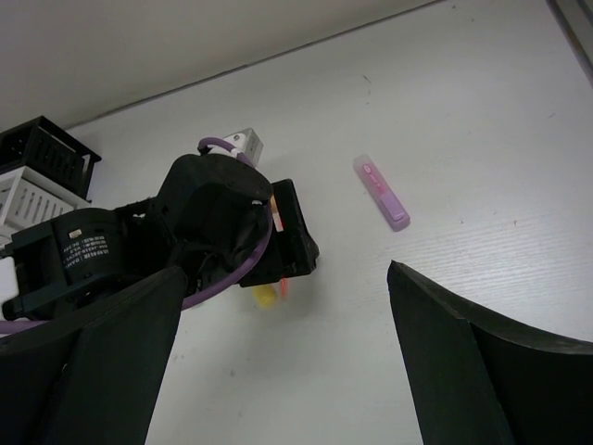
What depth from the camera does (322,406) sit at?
0.39 meters

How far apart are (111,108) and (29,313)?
74.1cm

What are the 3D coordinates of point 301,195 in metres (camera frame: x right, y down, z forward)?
(0.005, -0.042, 0.515)

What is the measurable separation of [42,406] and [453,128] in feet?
1.66

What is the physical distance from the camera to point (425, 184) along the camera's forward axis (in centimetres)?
45.6

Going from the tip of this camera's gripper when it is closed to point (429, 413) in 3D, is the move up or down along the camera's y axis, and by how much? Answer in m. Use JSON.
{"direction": "down", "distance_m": 0.034}

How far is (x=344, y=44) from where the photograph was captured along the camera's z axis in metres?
0.62

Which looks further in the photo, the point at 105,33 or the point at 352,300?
the point at 105,33

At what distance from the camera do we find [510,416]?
0.210ft

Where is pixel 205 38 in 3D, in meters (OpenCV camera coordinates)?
(-0.169, -0.339, 0.661)

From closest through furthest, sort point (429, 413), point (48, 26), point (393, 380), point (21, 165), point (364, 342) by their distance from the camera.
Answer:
point (429, 413) → point (393, 380) → point (364, 342) → point (21, 165) → point (48, 26)

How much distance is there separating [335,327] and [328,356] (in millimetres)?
33

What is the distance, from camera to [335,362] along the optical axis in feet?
1.32

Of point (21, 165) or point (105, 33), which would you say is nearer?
point (21, 165)

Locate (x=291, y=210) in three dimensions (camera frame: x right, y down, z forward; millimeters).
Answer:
(-7, -14, 377)

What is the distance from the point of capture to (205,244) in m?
0.26

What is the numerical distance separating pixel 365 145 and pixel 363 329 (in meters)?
0.25

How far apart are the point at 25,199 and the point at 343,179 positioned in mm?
492

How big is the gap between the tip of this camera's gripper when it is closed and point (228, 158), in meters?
0.16

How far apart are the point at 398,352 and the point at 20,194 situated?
589mm

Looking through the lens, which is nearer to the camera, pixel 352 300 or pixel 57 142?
pixel 352 300

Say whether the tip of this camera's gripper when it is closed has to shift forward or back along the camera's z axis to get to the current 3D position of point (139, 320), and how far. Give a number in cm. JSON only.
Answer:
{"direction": "back", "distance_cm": 4.2}

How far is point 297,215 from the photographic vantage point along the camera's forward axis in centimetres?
37.6

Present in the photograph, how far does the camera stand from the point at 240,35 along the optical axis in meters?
0.66

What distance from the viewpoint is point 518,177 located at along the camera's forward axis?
41.8 cm

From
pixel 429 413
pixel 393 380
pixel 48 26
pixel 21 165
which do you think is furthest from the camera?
pixel 48 26

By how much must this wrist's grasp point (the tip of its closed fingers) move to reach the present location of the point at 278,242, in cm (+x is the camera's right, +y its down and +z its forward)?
(-1.4, -0.2, 21.4)
